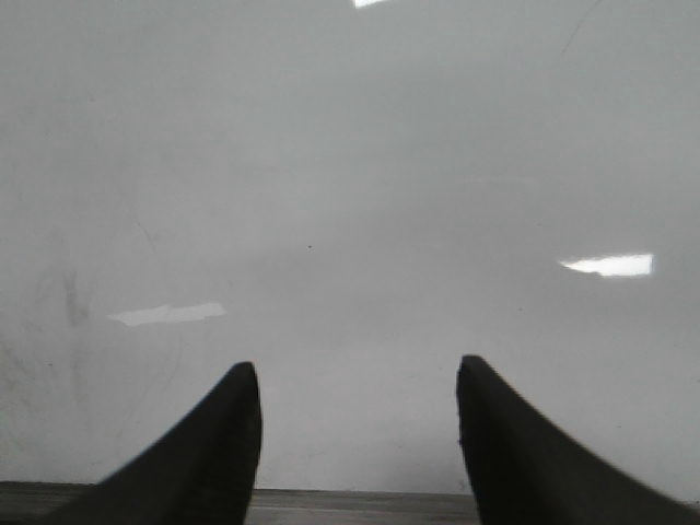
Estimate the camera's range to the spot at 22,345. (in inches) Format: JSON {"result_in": 12.1}
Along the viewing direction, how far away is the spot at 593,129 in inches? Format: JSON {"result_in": 8.9}
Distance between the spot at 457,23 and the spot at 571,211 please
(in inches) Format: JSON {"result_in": 3.7}
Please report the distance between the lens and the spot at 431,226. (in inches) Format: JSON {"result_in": 9.7}
